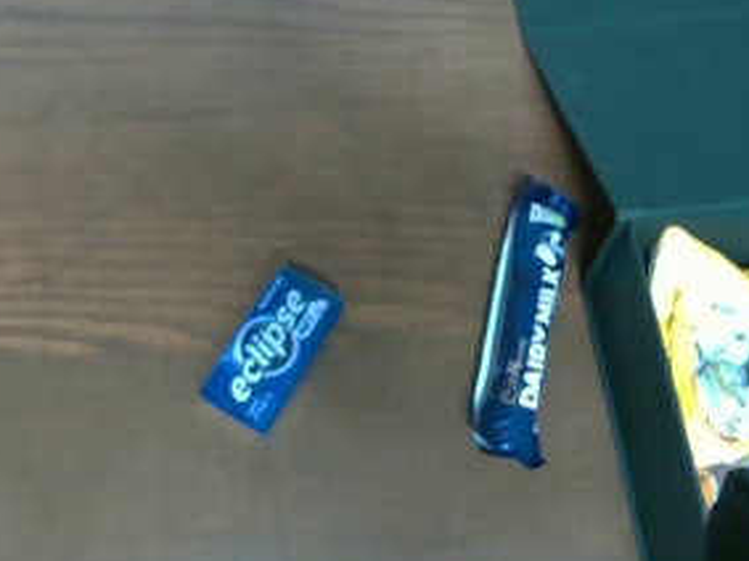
1. In an unmirrored copy of the camera image, which side of the lid would the blue Oreo packet near (263,363) appear on: right or left?
Left.
2. Between saying the lid is on the photo's right and saying it is on the photo's left, which is the mistake, the second or the first?
The second.
3. Scanning upward from the bottom edge of the image, which of the blue Oreo packet near (263,363) or the lid do you hit last?
The lid.
